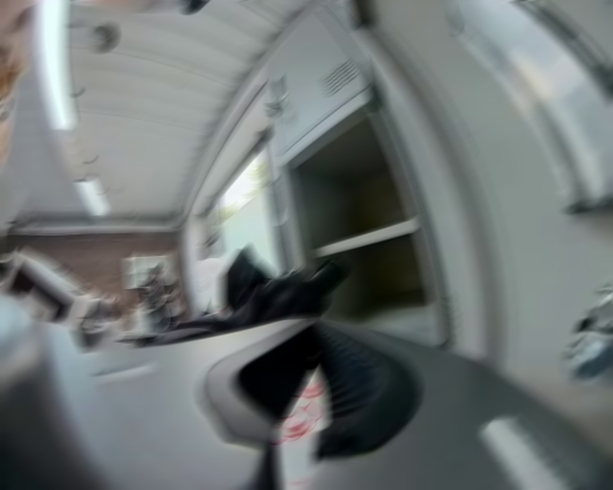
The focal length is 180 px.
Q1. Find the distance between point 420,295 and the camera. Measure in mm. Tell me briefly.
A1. Approximately 501 millimeters.

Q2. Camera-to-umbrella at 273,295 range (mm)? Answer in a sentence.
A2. It's roughly 169 millimeters from the lens.

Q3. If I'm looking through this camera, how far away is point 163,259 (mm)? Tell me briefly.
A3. About 3430 millimeters.

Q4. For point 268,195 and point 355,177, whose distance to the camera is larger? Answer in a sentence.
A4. Point 268,195 is deeper.

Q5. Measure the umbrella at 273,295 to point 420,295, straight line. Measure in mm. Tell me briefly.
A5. About 525 millimeters.

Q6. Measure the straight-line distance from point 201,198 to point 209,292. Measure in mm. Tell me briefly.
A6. Around 2128 millimeters, point to point.

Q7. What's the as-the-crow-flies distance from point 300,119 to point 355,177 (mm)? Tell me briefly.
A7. 308 millimeters

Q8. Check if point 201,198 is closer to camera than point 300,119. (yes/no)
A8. no

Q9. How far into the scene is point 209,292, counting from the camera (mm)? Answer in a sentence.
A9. It's about 1400 millimeters away.

